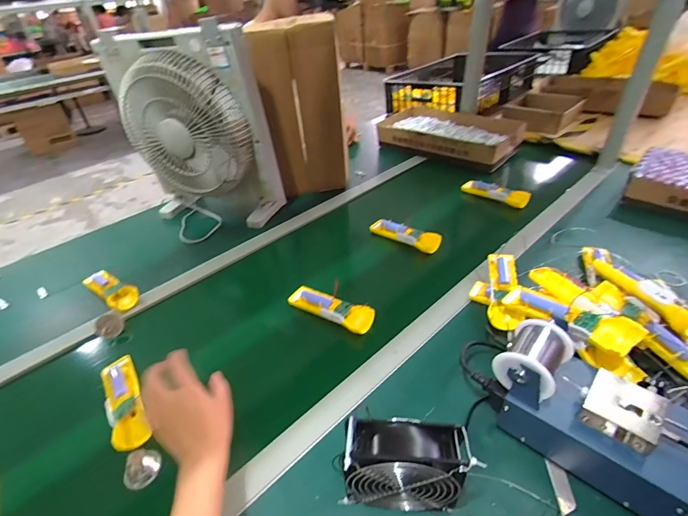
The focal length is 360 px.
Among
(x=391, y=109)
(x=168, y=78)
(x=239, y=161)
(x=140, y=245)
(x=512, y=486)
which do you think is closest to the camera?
(x=512, y=486)

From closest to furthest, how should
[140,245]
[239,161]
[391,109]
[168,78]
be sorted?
[168,78], [239,161], [140,245], [391,109]

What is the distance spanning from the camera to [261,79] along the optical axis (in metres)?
0.82

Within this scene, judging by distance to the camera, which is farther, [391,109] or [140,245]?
[391,109]

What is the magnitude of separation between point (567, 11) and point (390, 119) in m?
1.61

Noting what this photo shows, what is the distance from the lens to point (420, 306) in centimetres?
123.2

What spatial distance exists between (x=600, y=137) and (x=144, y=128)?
1.19m

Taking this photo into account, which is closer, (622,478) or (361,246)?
(622,478)

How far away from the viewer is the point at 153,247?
962mm

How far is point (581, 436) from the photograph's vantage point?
38.7 cm

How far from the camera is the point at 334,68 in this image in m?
0.82

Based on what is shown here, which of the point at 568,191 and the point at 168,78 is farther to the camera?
the point at 568,191

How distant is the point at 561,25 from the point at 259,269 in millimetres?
2295

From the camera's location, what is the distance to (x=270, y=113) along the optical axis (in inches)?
34.40

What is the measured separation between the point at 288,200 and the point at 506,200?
1.861ft

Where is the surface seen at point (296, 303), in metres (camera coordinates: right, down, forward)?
(-0.091, 0.085, 0.675)

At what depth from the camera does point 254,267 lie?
1039mm

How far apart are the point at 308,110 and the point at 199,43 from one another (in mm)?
259

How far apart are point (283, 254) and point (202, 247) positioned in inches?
8.47

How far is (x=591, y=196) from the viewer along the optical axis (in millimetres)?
850

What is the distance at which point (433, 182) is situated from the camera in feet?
3.75

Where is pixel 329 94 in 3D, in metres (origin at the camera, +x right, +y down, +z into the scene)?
(-0.035, -0.377, 0.851)

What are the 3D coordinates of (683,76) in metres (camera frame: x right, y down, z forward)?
(1.367, -0.730, 1.506)
